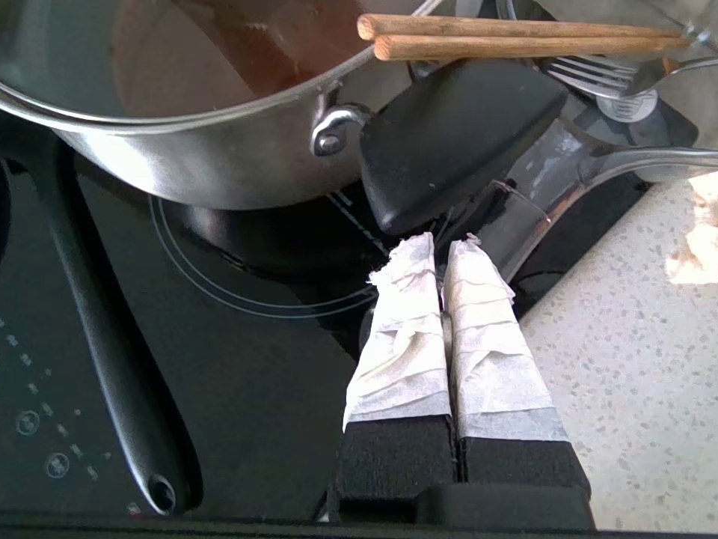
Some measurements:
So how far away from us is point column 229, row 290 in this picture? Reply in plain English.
Approximately 28.5 centimetres.
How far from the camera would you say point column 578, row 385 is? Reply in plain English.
25.2 centimetres or so.
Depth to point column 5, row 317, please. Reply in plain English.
29.4 centimetres from the camera.
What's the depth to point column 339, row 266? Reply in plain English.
The camera is 28.0 centimetres from point column 339, row 266.
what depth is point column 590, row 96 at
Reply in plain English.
26.9 centimetres from the camera.
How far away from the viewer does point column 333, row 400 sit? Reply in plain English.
About 26.4 centimetres.
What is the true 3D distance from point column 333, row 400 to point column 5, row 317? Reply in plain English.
Close to 20.0 centimetres.
